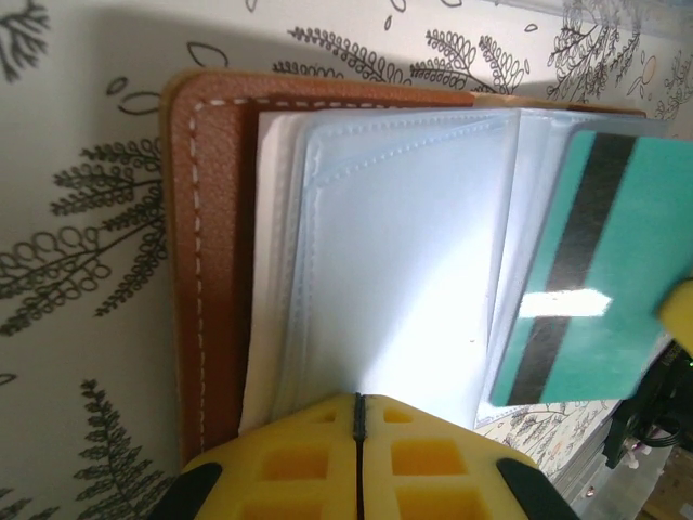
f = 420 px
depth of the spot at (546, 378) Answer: Approximately 13.8 centimeters.
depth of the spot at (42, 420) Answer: Approximately 5.8 centimeters.
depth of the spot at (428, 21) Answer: Approximately 7.6 centimeters.
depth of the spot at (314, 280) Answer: Approximately 7.1 centimeters.
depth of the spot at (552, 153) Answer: Approximately 10.3 centimeters.
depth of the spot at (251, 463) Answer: Approximately 6.4 centimeters.
